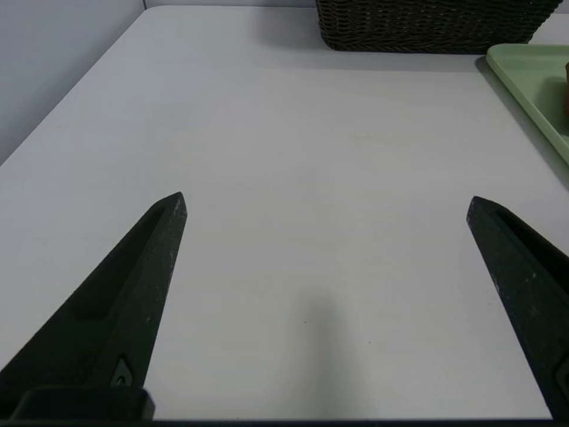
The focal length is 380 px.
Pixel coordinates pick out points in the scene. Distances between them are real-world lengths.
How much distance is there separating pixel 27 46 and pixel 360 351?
36.8 centimetres

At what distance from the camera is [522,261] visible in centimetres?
9.1

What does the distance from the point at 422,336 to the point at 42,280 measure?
20.5cm

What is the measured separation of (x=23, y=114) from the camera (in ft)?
1.093

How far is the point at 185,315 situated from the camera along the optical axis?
19.6cm

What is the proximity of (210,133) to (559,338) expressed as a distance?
28.3cm

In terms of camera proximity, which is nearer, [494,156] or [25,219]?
[25,219]

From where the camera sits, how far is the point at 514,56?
41.8 centimetres

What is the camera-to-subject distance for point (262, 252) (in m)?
0.226

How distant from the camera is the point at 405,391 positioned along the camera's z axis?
16.8cm

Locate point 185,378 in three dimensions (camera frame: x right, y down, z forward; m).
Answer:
(-0.045, 0.075, 0.173)

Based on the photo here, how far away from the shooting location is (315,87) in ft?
1.227

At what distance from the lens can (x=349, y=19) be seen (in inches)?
15.89

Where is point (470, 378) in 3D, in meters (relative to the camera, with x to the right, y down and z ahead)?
(0.086, 0.076, 0.171)

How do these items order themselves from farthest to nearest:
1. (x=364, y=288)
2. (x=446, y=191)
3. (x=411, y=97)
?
(x=411, y=97) → (x=446, y=191) → (x=364, y=288)

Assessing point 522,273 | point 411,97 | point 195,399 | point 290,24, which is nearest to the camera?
point 522,273

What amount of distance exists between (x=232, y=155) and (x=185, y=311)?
13.5 cm

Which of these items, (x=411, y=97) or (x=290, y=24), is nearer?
(x=411, y=97)

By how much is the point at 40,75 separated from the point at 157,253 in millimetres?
346

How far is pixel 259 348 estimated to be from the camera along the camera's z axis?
7.22 inches

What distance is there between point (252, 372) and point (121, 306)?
114 millimetres

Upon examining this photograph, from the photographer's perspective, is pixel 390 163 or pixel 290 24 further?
pixel 290 24

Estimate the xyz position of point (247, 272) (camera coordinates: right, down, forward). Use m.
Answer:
(-0.021, 0.033, 0.216)
